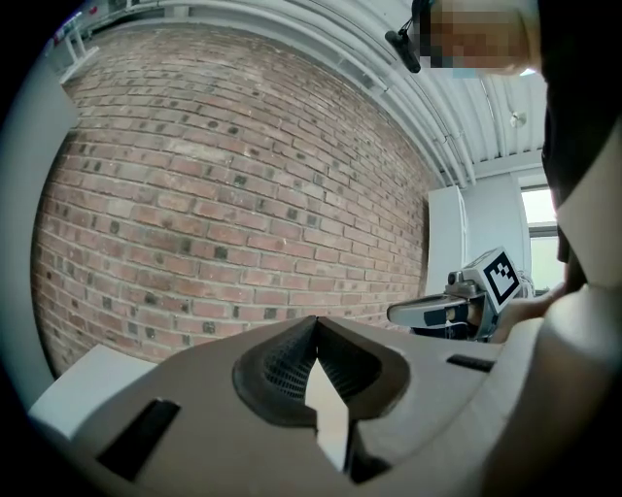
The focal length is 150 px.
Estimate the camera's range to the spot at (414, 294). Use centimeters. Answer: 100.3
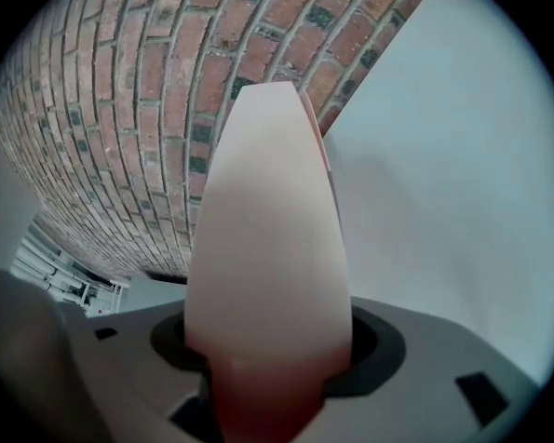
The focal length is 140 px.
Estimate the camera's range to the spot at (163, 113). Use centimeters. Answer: 18.4
